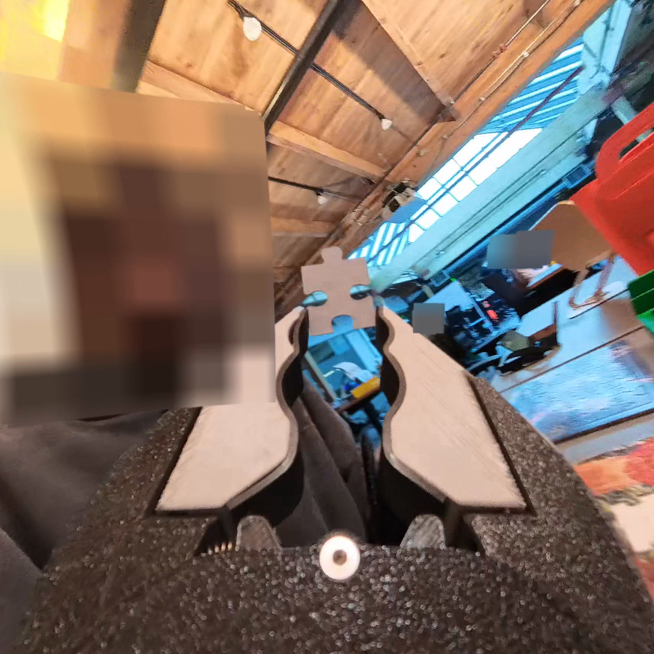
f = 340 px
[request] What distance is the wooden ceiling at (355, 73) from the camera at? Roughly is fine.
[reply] 139 inches
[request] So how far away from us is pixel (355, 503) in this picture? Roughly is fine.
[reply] 17 inches
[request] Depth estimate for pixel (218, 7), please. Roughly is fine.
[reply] 94 inches
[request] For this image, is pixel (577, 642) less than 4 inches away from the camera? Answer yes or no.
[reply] yes
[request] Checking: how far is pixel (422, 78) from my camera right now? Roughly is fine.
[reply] 161 inches
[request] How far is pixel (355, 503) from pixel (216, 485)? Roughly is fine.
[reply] 17 inches
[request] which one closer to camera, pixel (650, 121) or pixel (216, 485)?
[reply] pixel (216, 485)
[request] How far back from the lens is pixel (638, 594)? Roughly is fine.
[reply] 2 inches
